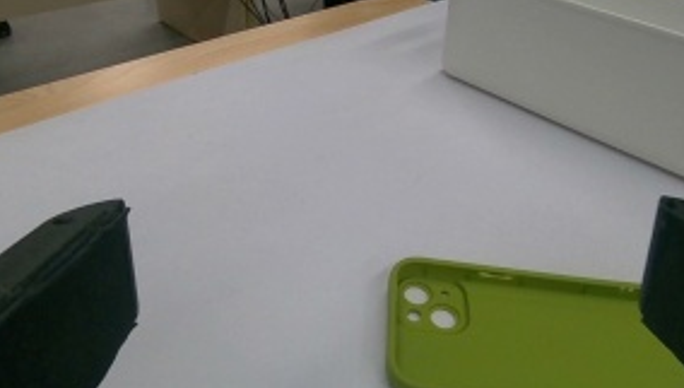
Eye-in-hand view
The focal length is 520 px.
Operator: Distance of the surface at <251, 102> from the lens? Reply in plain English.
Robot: The surface at <251, 102> appears at a camera distance of 0.411 metres.
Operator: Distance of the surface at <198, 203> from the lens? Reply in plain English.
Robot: The surface at <198, 203> appears at a camera distance of 0.311 metres.
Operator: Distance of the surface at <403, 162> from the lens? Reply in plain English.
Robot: The surface at <403, 162> appears at a camera distance of 0.360 metres.
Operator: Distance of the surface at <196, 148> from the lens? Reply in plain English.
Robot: The surface at <196, 148> appears at a camera distance of 0.356 metres.
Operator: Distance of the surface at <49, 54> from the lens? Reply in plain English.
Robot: The surface at <49, 54> appears at a camera distance of 1.758 metres.
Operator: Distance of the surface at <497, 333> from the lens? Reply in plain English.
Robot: The surface at <497, 333> appears at a camera distance of 0.251 metres.
